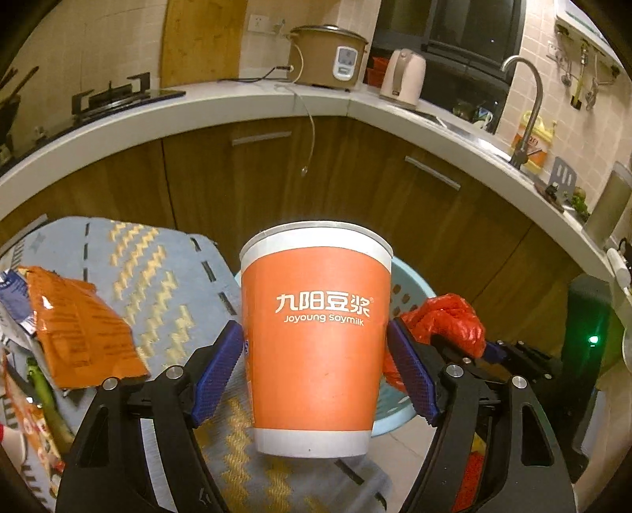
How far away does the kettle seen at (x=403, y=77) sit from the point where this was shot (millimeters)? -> 653
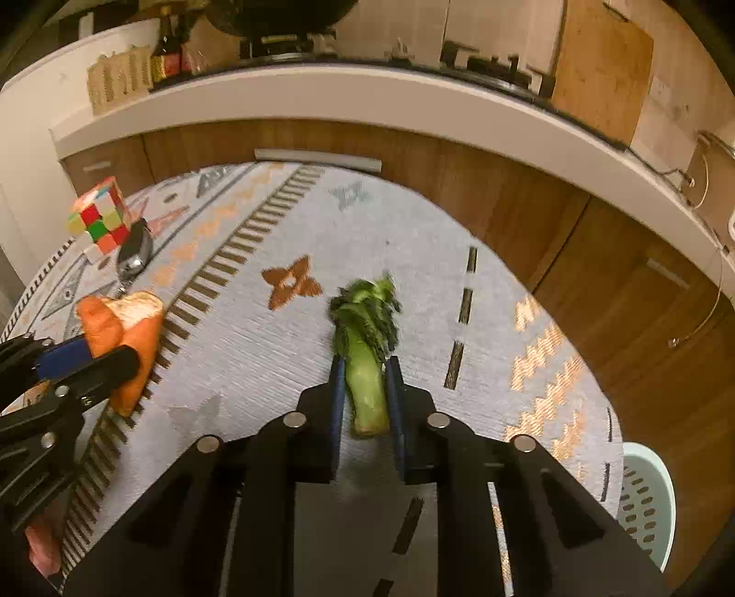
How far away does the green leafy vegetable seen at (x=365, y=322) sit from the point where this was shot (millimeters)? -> 131
